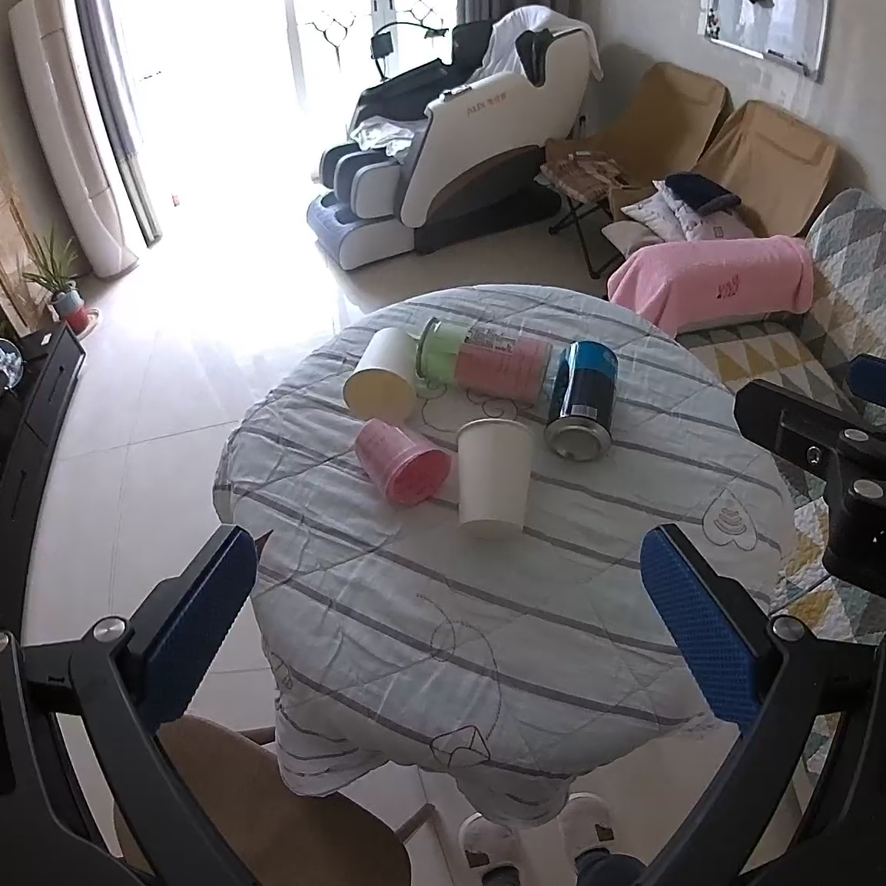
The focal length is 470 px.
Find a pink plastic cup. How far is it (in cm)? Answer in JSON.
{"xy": [401, 464], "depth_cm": 37.5}
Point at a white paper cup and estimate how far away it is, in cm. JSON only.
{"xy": [495, 475], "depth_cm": 37.4}
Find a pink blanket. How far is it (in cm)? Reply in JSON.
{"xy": [713, 279], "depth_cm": 94.5}
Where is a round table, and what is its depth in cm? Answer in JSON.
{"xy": [532, 641], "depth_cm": 32.9}
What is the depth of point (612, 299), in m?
1.095
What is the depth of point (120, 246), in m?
2.018
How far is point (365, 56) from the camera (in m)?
2.205
